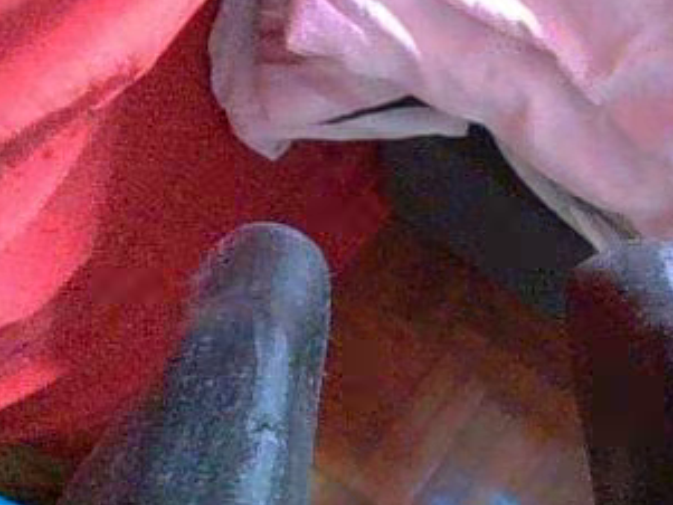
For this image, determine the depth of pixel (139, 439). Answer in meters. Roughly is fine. 0.07
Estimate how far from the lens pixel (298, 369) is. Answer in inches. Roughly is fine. 3
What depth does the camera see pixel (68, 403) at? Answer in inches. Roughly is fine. 20
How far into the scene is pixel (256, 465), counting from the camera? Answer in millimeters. 64
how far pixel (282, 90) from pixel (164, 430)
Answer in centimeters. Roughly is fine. 34
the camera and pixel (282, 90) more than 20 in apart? no
